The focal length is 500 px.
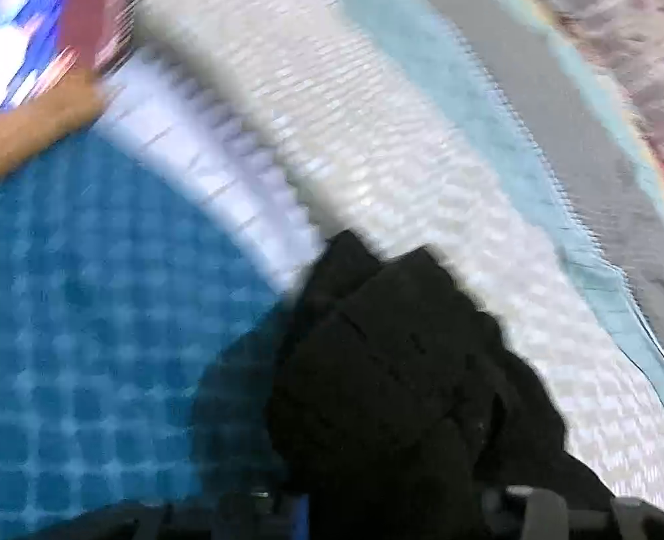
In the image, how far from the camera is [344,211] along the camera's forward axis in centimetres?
22.0

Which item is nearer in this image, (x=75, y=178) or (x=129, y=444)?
(x=129, y=444)

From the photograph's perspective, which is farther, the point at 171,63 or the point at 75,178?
the point at 171,63

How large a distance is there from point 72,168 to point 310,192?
3.83 inches

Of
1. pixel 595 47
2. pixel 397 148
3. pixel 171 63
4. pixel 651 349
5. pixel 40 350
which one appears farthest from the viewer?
pixel 595 47

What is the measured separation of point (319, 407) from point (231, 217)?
0.08 m

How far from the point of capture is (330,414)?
127 mm

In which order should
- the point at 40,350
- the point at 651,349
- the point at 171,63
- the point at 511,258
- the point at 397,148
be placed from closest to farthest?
the point at 40,350 → the point at 171,63 → the point at 397,148 → the point at 511,258 → the point at 651,349

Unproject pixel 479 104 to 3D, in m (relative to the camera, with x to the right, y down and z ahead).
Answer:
(0.140, -0.169, 0.459)

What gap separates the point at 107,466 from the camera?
0.344 feet

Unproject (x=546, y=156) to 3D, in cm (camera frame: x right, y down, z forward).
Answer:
(22.9, -13.1, 49.7)

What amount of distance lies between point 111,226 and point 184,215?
0.03 meters

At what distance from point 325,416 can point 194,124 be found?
12.1 cm

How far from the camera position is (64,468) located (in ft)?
0.32

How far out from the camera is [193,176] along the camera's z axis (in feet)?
0.57

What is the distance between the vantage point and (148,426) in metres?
0.12

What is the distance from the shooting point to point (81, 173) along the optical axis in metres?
0.14

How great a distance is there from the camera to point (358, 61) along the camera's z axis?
1.155 feet

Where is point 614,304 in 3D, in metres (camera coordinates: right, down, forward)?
(0.320, 0.030, 0.498)

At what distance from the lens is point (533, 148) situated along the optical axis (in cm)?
48.7

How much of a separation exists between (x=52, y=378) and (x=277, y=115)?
0.511 feet

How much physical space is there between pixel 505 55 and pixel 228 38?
39.4cm
